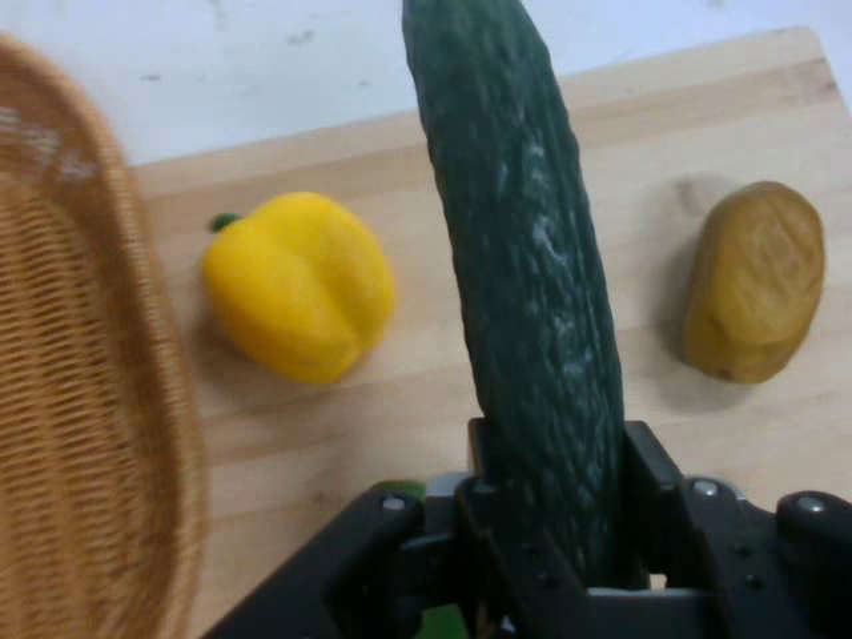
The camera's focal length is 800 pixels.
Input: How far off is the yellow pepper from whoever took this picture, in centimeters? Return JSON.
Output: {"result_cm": 32.5}
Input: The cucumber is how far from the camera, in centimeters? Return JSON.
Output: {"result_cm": 15.1}
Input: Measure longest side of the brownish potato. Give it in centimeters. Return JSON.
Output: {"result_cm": 8.7}
